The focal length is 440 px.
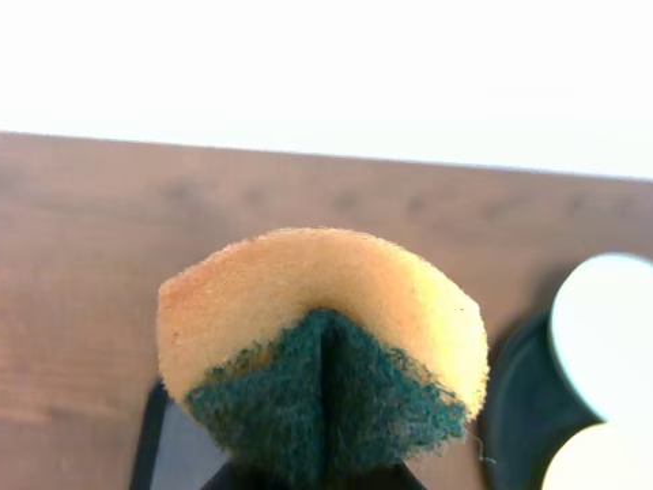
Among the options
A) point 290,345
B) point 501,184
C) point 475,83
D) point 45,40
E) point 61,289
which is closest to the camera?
point 290,345

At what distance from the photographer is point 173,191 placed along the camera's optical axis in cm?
51.6

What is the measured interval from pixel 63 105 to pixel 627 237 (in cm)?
75.1

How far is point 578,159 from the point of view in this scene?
668 mm

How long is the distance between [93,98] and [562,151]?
0.636m

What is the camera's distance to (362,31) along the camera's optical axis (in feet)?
1.577

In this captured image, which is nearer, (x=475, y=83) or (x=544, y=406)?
(x=544, y=406)

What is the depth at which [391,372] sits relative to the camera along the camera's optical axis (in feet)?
0.199

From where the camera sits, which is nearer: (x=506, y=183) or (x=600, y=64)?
(x=600, y=64)

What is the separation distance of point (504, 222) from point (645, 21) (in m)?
0.274

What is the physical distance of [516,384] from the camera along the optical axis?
431 mm

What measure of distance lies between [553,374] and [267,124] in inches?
16.93

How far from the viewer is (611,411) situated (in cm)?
42.6

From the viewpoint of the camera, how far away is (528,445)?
1.298 ft

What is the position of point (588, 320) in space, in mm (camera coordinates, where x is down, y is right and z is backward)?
(80, 276, -470)

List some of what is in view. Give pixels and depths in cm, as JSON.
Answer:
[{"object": "folded sponge", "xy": [320, 334], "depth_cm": 6.3}]

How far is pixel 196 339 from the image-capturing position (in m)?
0.063

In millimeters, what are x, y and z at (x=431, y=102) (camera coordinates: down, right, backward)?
(-180, 133, -561)
